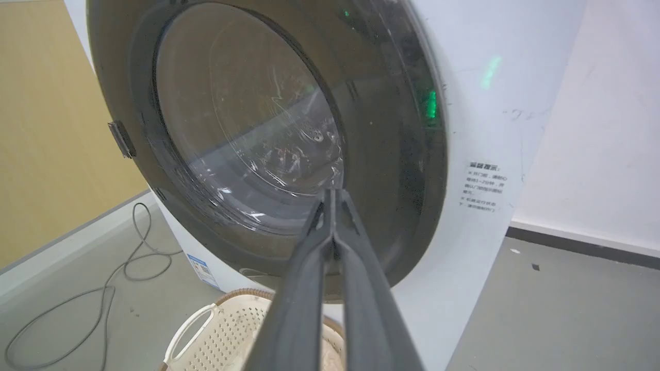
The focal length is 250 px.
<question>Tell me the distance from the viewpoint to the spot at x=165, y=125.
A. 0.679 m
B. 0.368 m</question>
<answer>B. 0.368 m</answer>
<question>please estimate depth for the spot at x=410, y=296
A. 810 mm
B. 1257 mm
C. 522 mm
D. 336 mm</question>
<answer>D. 336 mm</answer>
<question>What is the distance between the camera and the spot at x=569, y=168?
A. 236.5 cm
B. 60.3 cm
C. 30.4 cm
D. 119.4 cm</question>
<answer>B. 60.3 cm</answer>
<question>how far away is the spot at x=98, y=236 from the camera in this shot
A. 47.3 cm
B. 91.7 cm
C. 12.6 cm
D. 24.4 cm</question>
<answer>B. 91.7 cm</answer>
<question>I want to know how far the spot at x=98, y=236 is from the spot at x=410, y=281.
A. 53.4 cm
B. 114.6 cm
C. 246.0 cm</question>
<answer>B. 114.6 cm</answer>
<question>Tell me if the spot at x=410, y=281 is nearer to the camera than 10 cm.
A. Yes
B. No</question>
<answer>B. No</answer>
